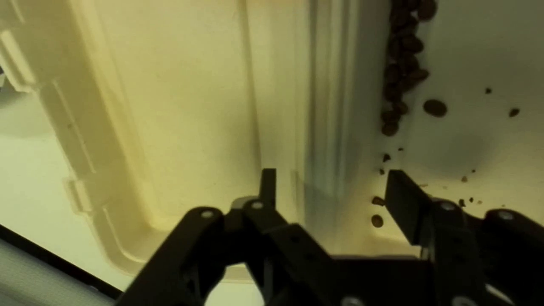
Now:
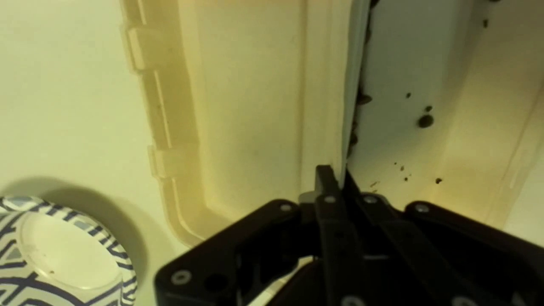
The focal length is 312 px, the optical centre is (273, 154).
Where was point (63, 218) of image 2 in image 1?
out of view
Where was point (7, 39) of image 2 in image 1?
out of view
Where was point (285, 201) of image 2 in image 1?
on the gripper
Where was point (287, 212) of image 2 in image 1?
on the gripper
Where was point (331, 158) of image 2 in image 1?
moved
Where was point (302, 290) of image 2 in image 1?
on the gripper
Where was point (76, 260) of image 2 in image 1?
out of view
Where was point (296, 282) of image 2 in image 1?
on the gripper
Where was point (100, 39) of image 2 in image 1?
out of view
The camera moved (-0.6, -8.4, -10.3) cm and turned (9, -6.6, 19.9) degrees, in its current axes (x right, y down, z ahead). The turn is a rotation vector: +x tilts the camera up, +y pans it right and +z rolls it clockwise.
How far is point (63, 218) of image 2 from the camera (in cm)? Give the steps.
Same point in image 1: out of view, so can't triangulate
Depth by eye ≈ 24.0 cm
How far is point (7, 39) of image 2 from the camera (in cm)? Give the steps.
Same point in image 1: out of view, so can't triangulate
Depth by eye ≈ 22.9 cm
